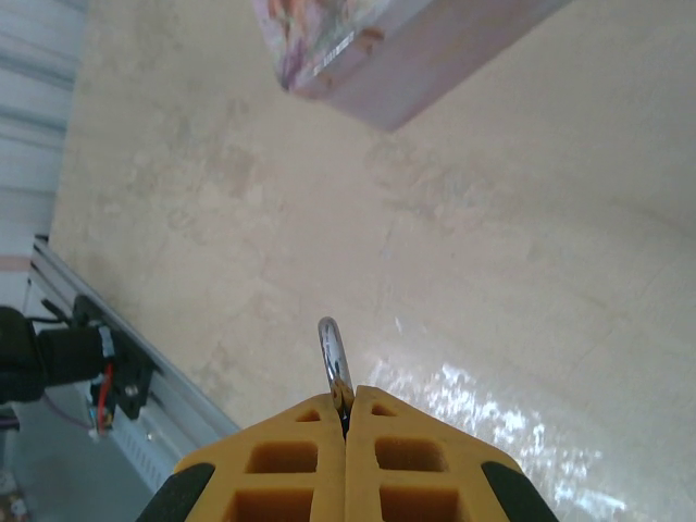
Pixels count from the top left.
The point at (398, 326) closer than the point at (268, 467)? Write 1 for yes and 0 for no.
0
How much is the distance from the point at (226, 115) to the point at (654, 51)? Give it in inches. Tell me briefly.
approx 12.1 in
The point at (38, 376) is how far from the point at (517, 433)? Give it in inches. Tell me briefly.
Just about 17.0 in.
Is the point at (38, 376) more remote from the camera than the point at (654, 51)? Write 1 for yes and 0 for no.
1
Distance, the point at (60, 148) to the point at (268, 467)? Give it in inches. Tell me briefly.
Somewhere around 30.3 in.
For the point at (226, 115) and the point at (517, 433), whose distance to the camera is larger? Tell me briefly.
The point at (226, 115), by depth.
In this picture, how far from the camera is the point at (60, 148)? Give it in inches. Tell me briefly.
26.4 in.
